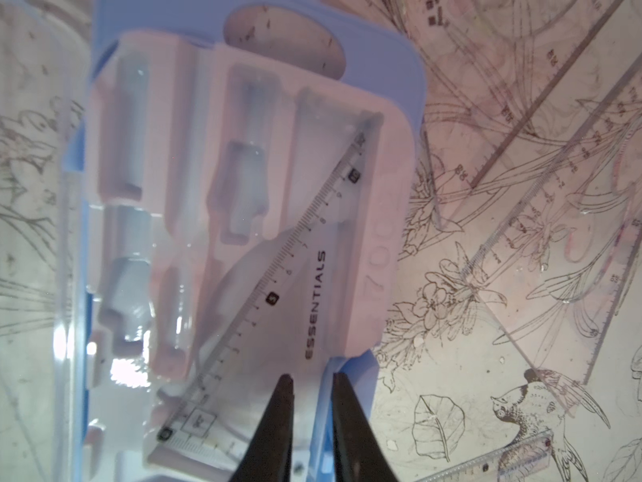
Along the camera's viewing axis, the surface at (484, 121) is 0.126 m out.
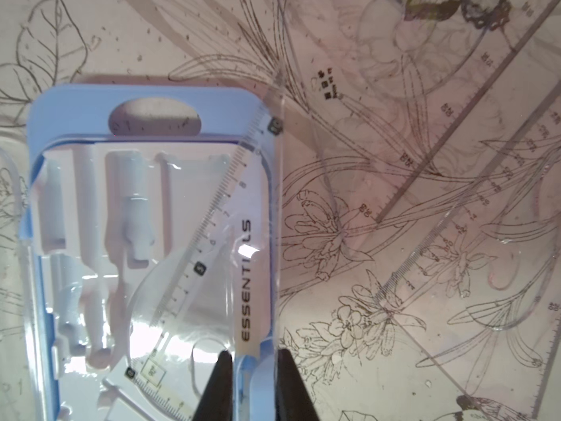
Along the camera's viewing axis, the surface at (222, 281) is 0.123 m out.
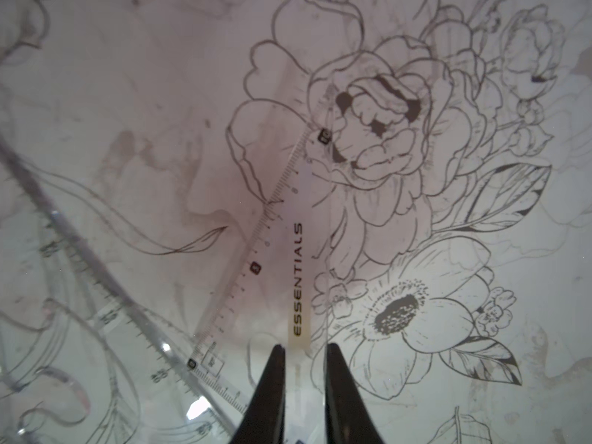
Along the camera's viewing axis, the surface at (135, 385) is 0.118 m out.
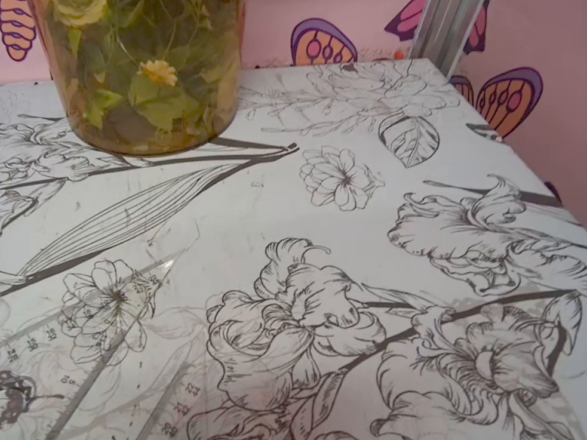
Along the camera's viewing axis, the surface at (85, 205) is 0.250 m out.
